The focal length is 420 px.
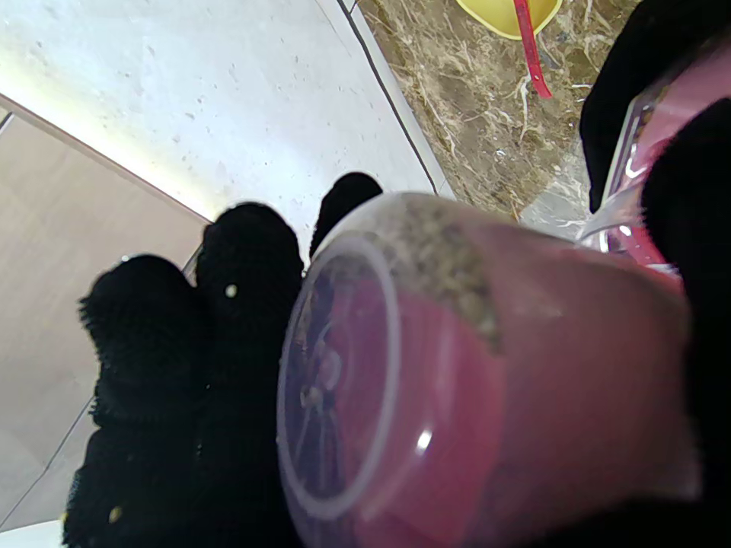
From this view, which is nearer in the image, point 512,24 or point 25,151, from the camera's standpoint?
point 25,151

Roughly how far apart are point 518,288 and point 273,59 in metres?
0.48

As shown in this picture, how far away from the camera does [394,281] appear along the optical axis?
0.07m

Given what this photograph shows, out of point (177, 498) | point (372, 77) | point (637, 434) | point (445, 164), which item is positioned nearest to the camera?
point (637, 434)

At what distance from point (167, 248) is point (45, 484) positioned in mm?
363

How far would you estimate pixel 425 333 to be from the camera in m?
0.06

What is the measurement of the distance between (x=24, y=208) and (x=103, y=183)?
0.219ft

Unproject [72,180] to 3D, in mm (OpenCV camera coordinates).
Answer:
(-263, -84, 360)

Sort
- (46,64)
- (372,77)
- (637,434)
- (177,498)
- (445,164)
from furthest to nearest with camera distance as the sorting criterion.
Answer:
(445,164)
(372,77)
(46,64)
(177,498)
(637,434)

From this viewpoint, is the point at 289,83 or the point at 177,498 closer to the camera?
the point at 177,498

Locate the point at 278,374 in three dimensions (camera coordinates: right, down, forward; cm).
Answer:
(-1.9, 2.1, 8.9)

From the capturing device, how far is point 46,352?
16.87 inches

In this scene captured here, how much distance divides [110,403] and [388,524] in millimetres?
59

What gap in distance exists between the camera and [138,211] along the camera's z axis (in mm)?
417

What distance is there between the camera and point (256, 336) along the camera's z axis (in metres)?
0.09

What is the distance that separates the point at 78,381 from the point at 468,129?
655 mm

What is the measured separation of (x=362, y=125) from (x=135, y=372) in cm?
57.1

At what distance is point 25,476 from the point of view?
1.619ft

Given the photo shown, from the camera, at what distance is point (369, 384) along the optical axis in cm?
6.9

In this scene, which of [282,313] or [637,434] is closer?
[637,434]

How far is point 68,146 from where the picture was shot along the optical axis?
1.131 feet

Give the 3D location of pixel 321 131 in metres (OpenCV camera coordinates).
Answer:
(-0.059, -0.188, 0.545)

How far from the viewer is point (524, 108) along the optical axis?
0.55 metres
